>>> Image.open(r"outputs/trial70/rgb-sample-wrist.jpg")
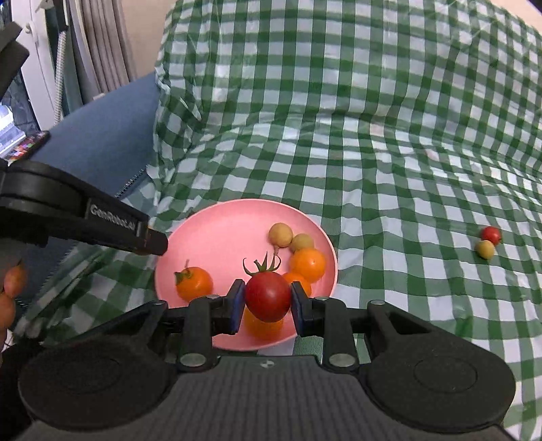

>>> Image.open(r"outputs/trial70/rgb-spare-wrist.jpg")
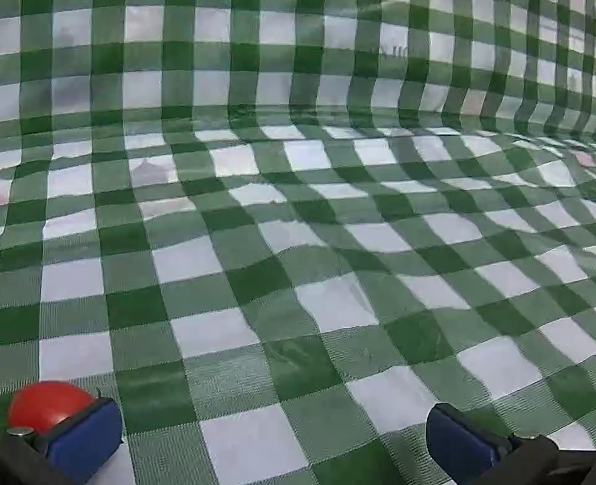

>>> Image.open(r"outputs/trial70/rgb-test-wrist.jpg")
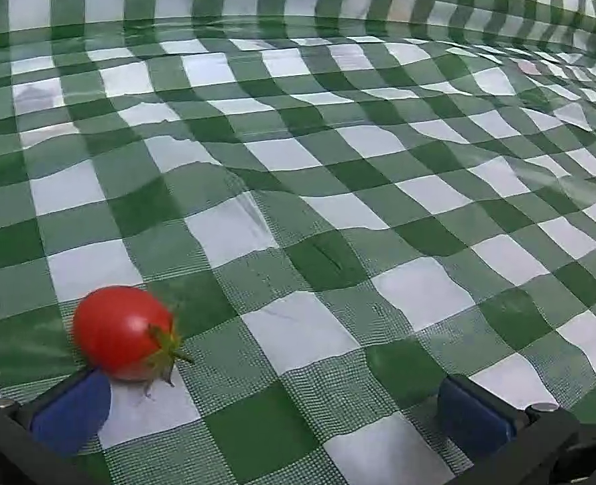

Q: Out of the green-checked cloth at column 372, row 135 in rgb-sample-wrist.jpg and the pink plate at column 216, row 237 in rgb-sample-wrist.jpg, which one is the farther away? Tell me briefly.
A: The farther one is the green-checked cloth.
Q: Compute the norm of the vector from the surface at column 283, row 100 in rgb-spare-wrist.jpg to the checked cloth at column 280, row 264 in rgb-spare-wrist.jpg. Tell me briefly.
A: Somewhere around 23.6 centimeters.
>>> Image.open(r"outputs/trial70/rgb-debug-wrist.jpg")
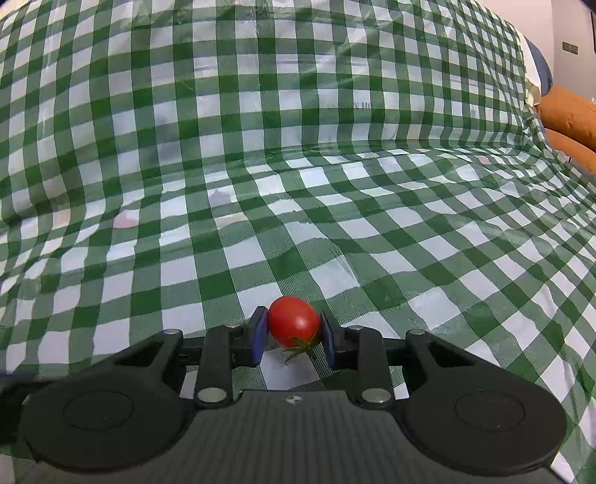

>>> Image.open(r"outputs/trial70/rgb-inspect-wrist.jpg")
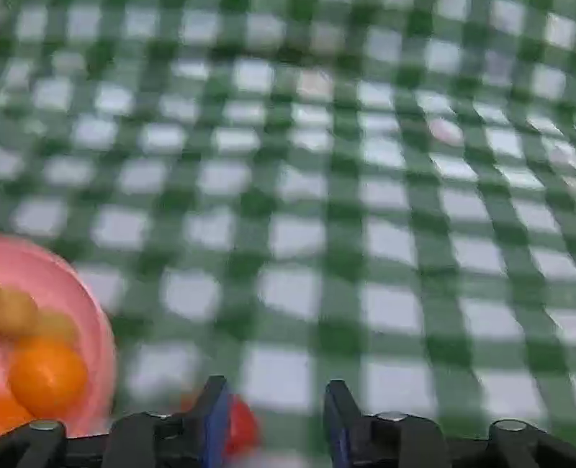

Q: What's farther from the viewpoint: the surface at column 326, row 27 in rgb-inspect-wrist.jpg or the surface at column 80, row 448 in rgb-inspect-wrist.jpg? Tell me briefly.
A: The surface at column 326, row 27 in rgb-inspect-wrist.jpg is further away.
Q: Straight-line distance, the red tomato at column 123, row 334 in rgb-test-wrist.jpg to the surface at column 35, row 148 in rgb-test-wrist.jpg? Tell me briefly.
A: About 16.1 centimeters apart.
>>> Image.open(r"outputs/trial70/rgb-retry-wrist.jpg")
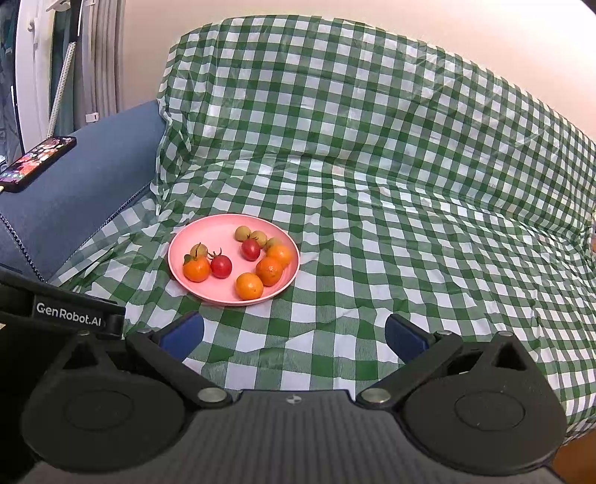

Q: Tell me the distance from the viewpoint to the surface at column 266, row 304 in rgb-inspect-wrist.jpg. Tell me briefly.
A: The camera is 29.6 centimeters from the surface at column 266, row 304 in rgb-inspect-wrist.jpg.
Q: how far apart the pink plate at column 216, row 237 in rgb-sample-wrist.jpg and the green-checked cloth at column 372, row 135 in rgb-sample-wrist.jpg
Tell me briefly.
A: It comes to 40.3 centimeters.
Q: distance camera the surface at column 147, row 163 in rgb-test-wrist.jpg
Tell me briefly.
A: It's about 23.8 centimeters away.
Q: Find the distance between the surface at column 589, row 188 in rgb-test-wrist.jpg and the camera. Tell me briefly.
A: Somewhere near 30.8 centimeters.
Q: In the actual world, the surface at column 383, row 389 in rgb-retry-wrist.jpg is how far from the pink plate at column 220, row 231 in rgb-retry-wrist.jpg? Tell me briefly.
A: Roughly 44.3 centimeters.
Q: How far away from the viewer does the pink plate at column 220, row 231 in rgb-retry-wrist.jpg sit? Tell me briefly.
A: I'd estimate 47.1 centimeters.
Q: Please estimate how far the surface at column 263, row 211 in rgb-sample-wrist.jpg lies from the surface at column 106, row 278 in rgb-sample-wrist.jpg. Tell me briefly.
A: Just about 22.4 centimeters.
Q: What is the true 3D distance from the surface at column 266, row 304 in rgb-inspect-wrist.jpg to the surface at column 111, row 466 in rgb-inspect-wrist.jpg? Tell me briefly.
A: Roughly 22.2 centimeters in a straight line.
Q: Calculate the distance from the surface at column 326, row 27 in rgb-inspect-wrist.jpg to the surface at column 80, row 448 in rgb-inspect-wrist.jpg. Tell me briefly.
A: ~47.6 centimeters
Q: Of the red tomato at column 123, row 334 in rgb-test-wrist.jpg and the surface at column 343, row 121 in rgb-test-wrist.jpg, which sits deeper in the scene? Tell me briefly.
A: Farther: the surface at column 343, row 121 in rgb-test-wrist.jpg
